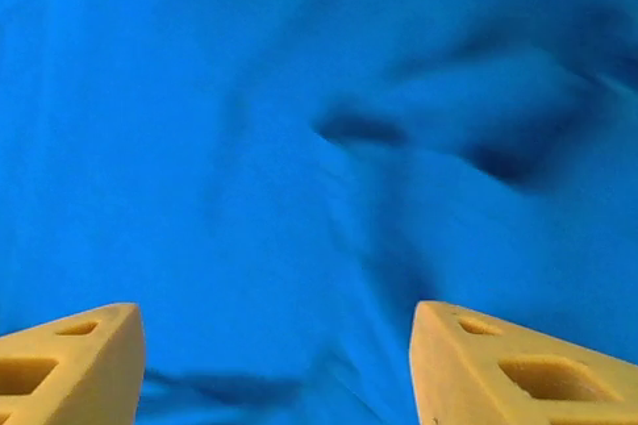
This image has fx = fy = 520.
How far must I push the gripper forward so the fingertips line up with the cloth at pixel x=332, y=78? Something like 119 mm.
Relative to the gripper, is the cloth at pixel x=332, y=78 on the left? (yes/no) No.
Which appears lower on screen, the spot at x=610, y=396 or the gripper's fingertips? In the image, the spot at x=610, y=396 appears lower than the gripper's fingertips.
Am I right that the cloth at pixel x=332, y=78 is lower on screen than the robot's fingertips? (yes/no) No.
